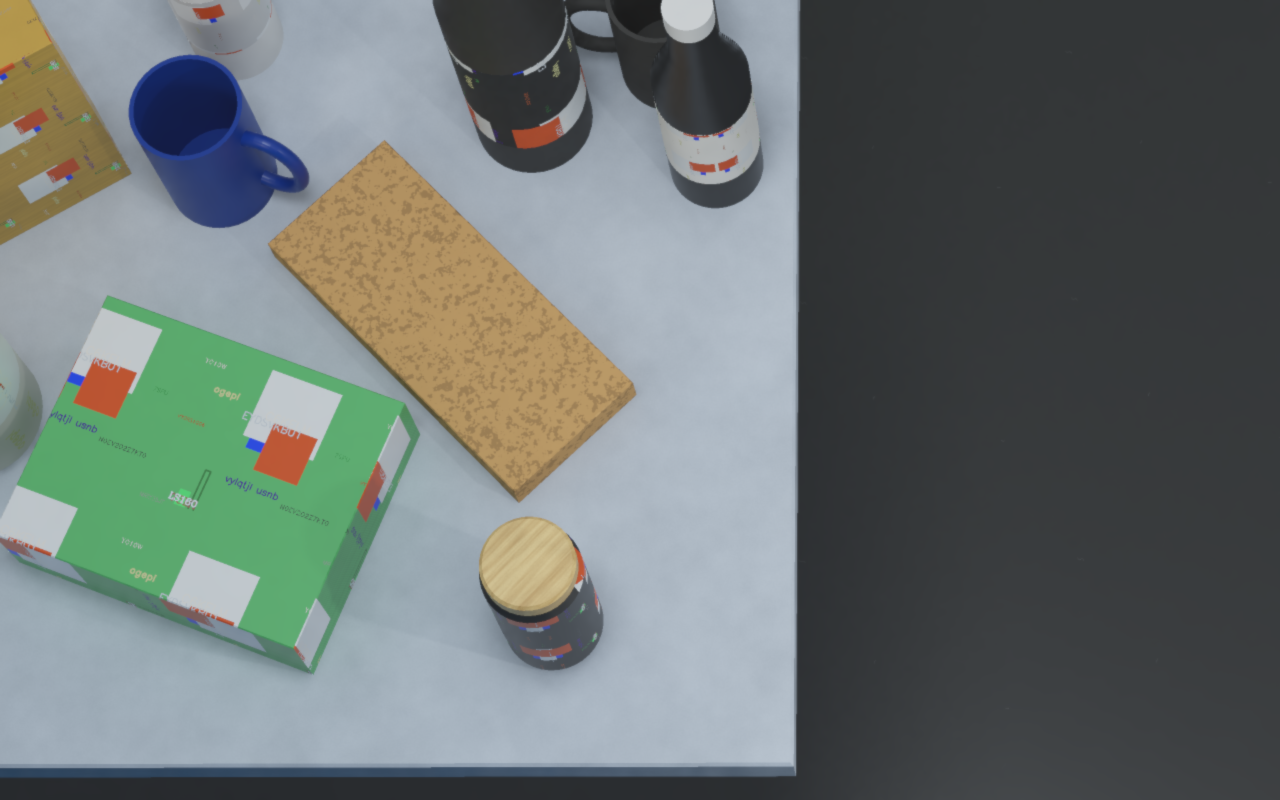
How far is the bottle at (706, 108) from where the picture was taken?
Answer: 2.00 m
What distance is there between the spot at (408, 202) and the jar at (540, 593)?
Answer: 0.33 m
i need the depth for the jar at (540, 593)
Answer: 1.92 m
how far away is the box at (209, 483) from the camera in this shot
Answer: 2.04 m
Let me know the depth of the mug at (195, 121).
Answer: 2.16 m
Give me the direct distance from the mug at (195, 121) to the bottle at (706, 108).
Answer: 0.37 m
